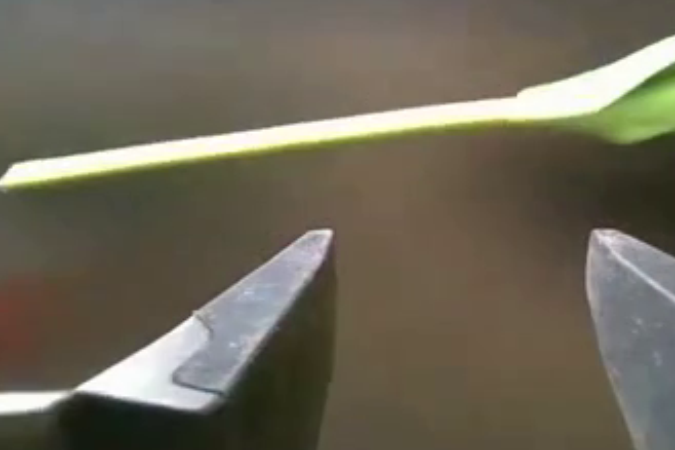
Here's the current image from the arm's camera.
fingertips to the green stem seen at (477, 114) under 5 in?
Options: Yes | No
Yes
